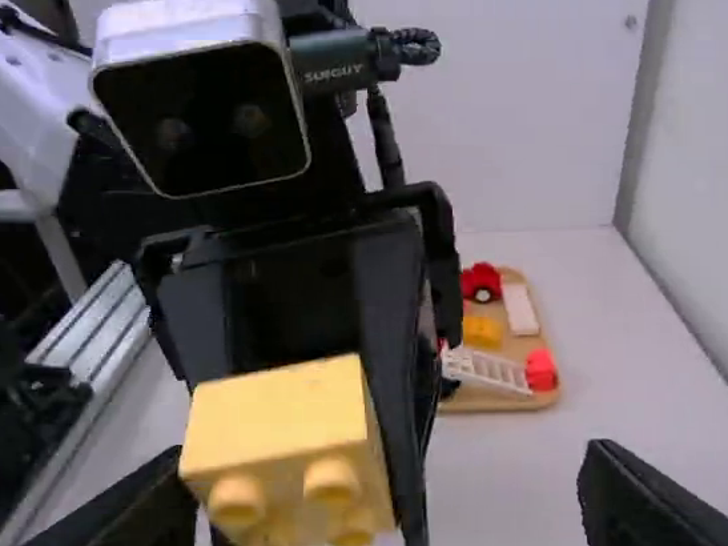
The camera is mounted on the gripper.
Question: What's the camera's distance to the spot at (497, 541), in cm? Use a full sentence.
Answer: From where the picture was taken, the spot at (497, 541) is about 41.6 cm away.

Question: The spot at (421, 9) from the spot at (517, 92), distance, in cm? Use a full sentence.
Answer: The spot at (421, 9) and the spot at (517, 92) are 17.8 cm apart.

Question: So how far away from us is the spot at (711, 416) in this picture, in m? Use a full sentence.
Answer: The distance from the camera to the spot at (711, 416) is 0.500 m.

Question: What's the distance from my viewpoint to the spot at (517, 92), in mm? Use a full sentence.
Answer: The spot at (517, 92) lies at roughly 747 mm from the camera.

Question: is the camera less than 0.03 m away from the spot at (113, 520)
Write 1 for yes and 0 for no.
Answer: 0

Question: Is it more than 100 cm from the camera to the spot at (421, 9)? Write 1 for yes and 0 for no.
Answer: 0

